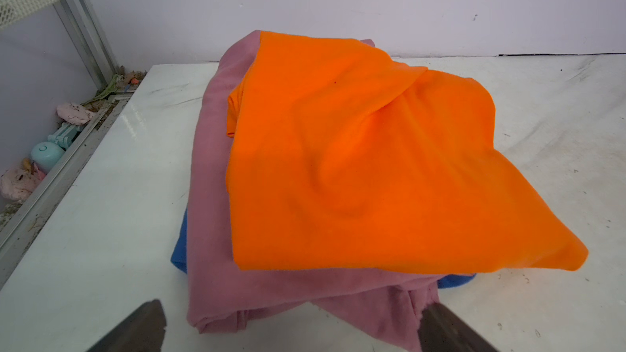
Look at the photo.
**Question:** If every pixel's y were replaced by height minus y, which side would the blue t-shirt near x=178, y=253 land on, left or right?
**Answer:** Left

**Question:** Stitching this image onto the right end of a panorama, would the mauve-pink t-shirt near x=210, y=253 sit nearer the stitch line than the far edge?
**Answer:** Yes

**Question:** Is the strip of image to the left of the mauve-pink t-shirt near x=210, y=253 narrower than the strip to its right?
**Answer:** Yes

